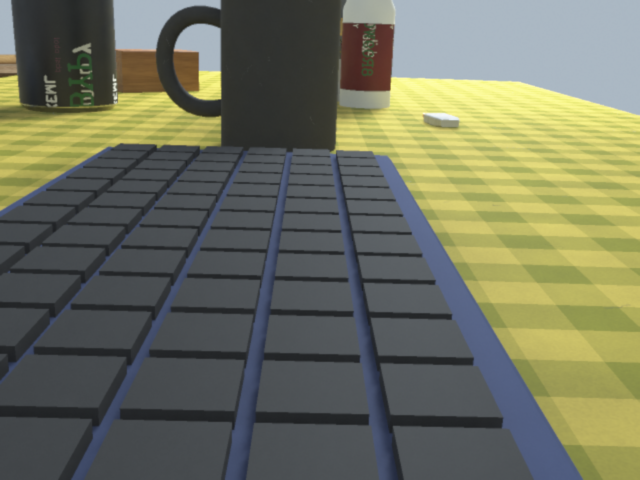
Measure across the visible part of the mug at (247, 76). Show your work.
True size ≈ 10.1 cm
Opposite edges: (159, 76), (337, 76)
Size in the image = 337 − 159 = 178 px
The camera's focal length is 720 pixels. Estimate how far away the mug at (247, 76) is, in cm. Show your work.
Distance from the camera = focal length × true size ÷ size in the image = 720 × 10.1 ÷ 178 = 40.9 cm
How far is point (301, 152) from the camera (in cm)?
30.7
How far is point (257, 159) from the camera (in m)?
0.29
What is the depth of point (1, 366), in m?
0.11
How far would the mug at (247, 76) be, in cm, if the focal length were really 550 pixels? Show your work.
Distance from the camera = focal length × true size ÷ size in the image = 550 × 10.1 ÷ 178 = 31.2 cm
